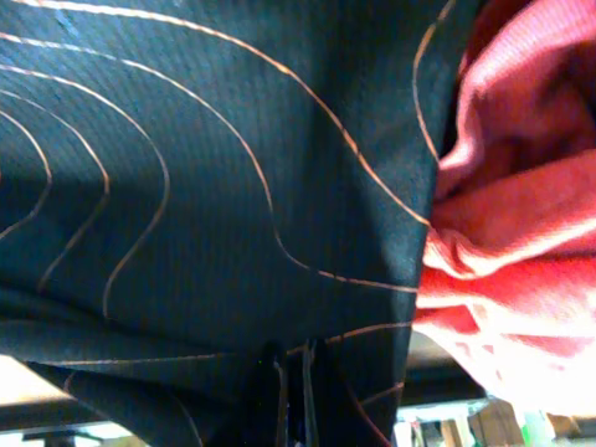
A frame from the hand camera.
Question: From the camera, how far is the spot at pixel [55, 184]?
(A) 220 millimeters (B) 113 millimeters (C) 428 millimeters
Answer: (B)

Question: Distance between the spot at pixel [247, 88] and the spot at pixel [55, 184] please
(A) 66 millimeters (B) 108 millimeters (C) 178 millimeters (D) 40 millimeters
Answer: (A)

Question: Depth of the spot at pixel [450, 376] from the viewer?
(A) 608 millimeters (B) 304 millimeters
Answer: (B)

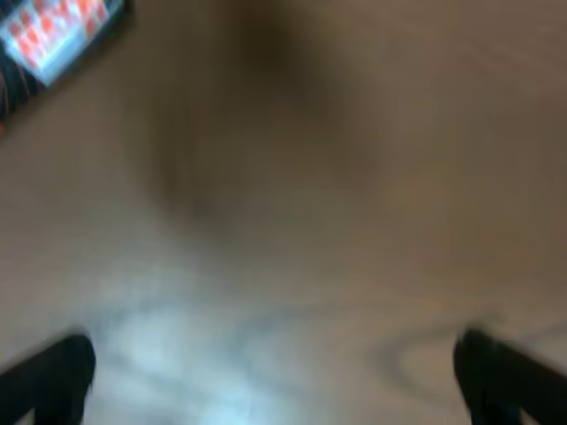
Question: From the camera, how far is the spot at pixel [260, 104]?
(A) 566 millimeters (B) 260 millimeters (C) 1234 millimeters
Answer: (B)

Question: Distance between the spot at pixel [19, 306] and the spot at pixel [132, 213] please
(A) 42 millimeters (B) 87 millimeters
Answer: (B)

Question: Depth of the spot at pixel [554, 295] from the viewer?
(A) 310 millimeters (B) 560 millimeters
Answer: (A)

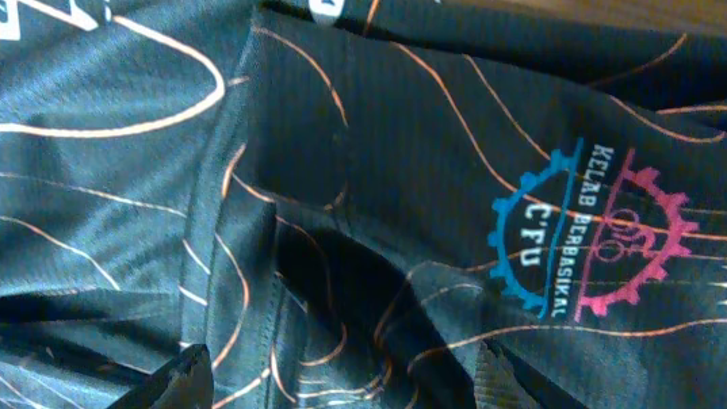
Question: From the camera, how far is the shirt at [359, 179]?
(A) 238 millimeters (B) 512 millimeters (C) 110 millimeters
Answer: (C)

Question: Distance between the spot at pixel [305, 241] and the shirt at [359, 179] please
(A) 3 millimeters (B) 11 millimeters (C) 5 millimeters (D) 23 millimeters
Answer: (D)

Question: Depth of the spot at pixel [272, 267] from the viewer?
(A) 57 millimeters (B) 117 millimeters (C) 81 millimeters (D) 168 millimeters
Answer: (B)

